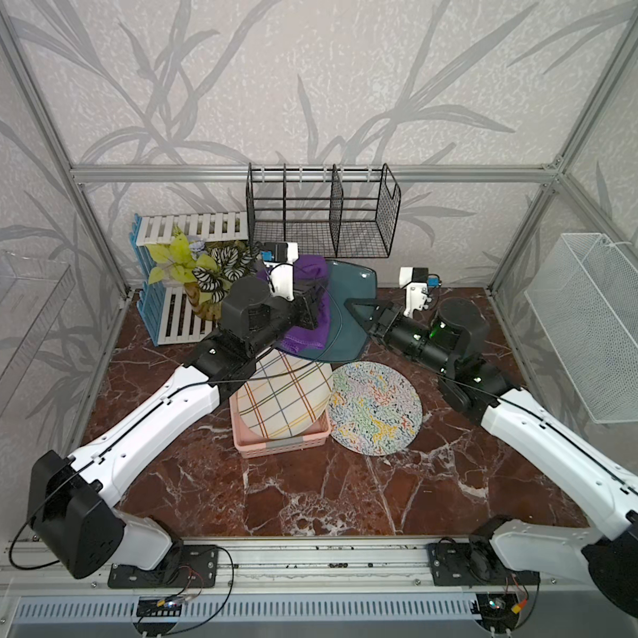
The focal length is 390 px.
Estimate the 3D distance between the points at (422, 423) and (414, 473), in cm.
12.2
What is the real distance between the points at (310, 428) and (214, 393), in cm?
40.6
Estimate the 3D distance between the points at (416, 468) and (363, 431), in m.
0.136
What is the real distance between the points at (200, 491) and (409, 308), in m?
0.589
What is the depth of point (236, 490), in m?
0.843
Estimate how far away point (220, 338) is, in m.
0.571
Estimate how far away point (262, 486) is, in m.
0.849
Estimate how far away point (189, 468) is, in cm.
87.3
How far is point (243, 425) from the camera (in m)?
0.925
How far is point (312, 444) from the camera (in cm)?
88.8
